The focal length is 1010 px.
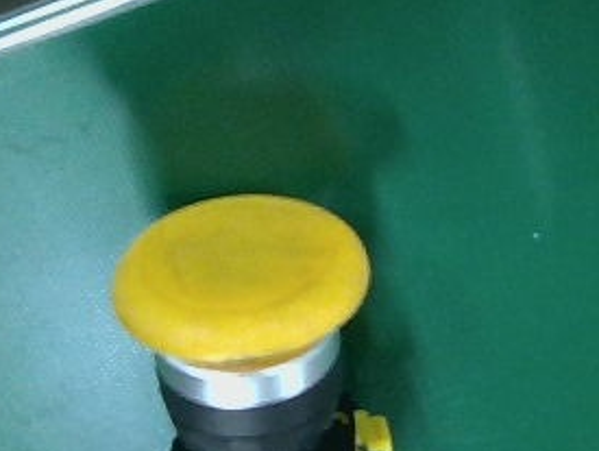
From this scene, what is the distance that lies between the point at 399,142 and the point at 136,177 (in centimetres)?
4.4

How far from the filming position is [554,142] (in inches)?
6.41

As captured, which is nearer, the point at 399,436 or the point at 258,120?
the point at 258,120

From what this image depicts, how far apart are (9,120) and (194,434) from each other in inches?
2.27

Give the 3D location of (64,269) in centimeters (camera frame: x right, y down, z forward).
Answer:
(-4.0, 0.7, 17.5)

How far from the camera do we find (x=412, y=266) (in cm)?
17.4

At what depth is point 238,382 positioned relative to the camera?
5.77 inches

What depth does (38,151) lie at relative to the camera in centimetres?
16.5

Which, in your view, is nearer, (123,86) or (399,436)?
(123,86)

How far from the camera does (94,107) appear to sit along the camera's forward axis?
161 mm

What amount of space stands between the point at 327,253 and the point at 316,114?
24mm

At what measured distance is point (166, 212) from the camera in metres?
0.170

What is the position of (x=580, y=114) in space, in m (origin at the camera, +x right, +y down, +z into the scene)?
(0.045, -0.018, 0.161)

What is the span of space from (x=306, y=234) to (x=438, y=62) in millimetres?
34

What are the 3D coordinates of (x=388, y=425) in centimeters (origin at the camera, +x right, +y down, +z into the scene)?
(1.6, 3.6, 18.8)

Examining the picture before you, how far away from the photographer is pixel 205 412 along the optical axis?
0.494 ft

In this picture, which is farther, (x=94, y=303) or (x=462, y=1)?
(x=94, y=303)

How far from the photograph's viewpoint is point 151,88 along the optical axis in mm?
160

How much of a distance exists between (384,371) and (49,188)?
0.067m

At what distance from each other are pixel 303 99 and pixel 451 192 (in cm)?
2.9

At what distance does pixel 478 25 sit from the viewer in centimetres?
15.4
